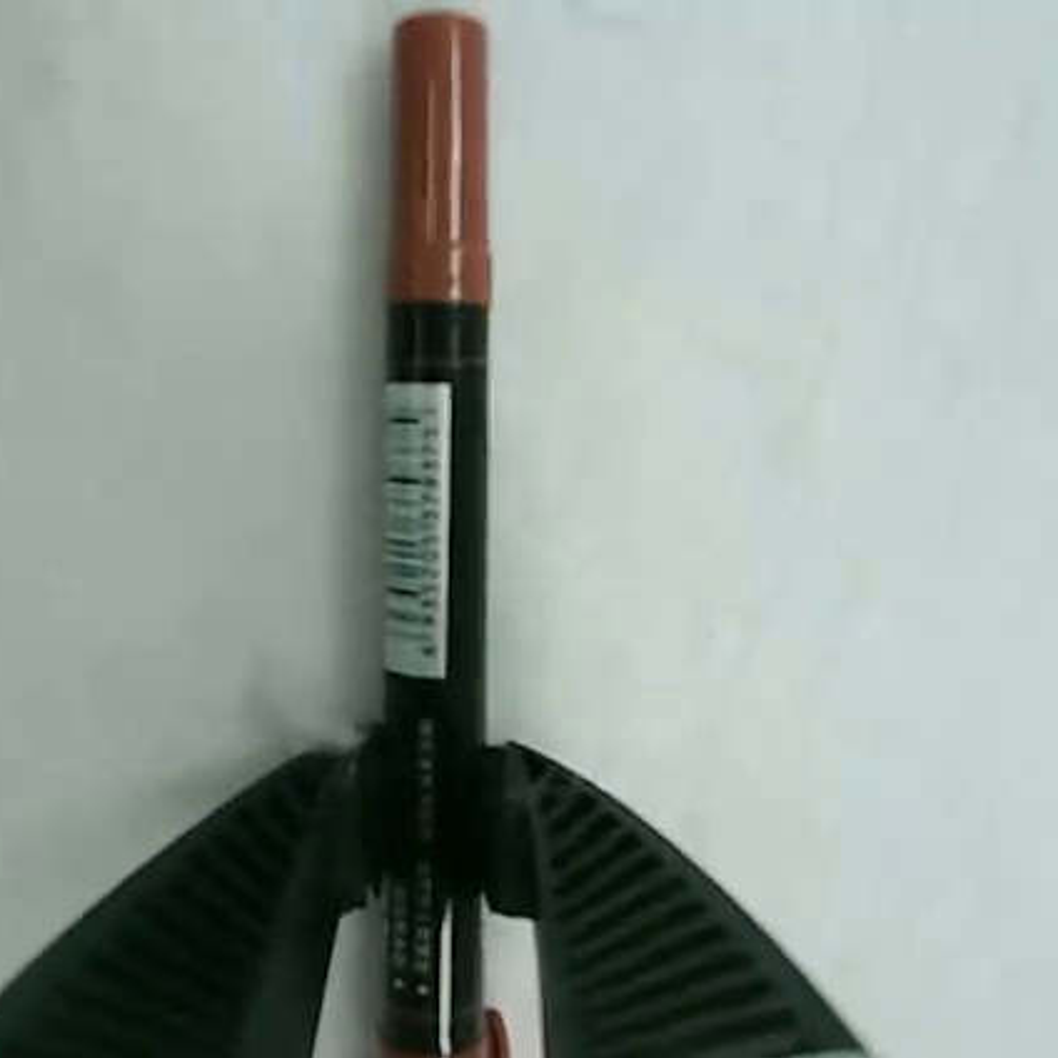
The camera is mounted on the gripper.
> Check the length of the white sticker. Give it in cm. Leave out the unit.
3.3
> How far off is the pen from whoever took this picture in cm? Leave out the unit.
12.5
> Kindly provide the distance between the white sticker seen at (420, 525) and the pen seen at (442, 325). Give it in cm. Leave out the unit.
2.2
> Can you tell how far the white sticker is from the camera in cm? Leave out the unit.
12.7
